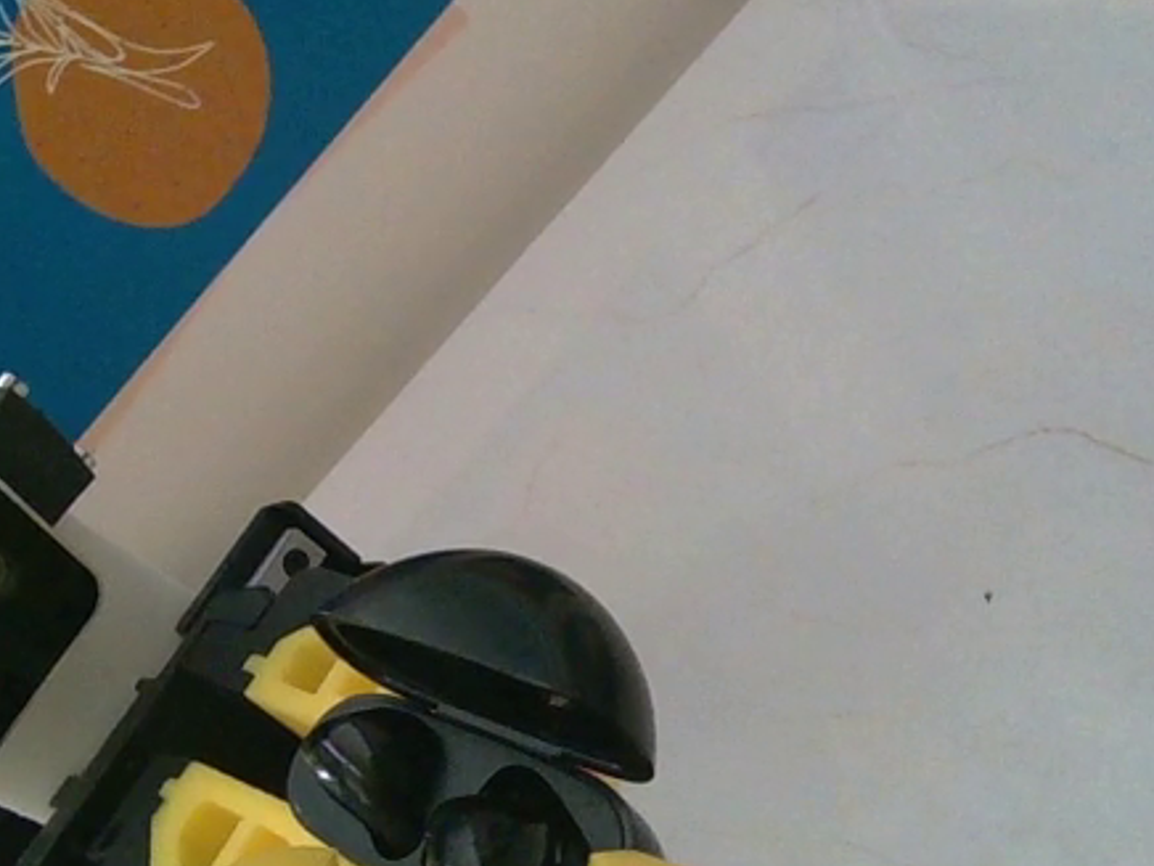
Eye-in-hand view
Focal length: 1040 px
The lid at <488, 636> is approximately 0.019m in width.
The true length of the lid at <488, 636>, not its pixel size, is 0.037m.
